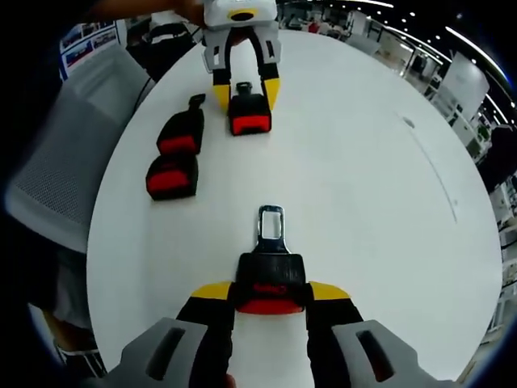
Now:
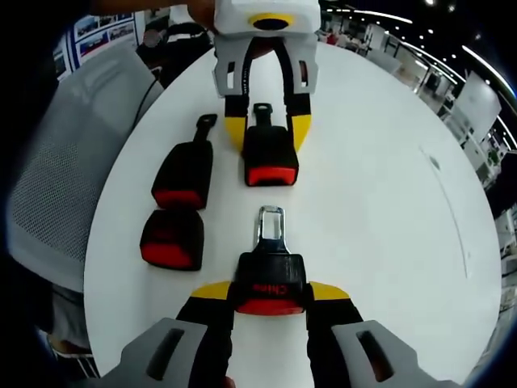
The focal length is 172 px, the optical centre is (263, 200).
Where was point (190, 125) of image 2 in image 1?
[183, 104]
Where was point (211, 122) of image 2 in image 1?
[201, 99]
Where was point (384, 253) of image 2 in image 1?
[358, 183]
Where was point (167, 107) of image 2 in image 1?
[162, 93]
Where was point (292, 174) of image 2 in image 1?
[266, 120]
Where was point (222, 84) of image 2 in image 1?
[210, 62]
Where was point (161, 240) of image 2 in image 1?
[164, 169]
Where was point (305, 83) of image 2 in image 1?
[273, 56]
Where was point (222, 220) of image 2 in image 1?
[213, 160]
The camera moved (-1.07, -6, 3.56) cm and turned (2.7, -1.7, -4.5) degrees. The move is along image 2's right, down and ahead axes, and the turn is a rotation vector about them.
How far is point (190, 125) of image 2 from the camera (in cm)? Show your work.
In image 1: (183, 104)
Lens distortion: too large to triangulate
Depth by eye ≈ 22.7 cm
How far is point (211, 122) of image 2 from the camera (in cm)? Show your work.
In image 1: (201, 99)
Lens distortion: too large to triangulate
Depth by eye ≈ 22.0 cm
